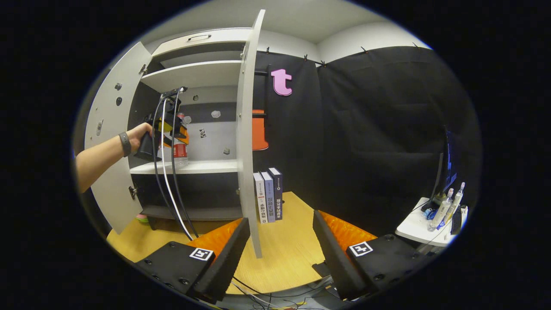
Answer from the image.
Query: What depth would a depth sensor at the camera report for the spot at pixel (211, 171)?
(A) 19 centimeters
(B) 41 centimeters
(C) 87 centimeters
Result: B
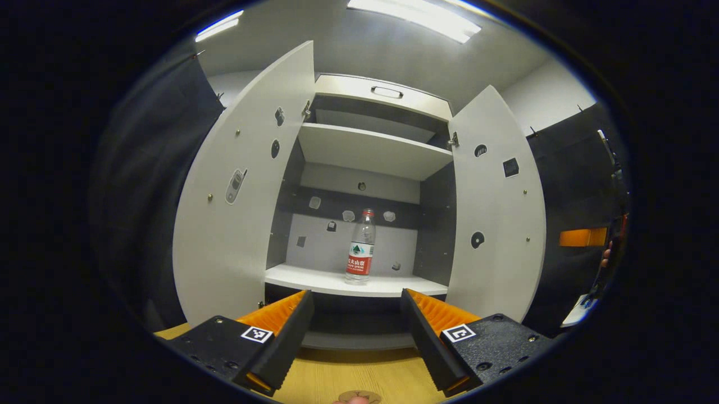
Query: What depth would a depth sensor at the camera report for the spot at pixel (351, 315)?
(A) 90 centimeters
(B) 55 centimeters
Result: B
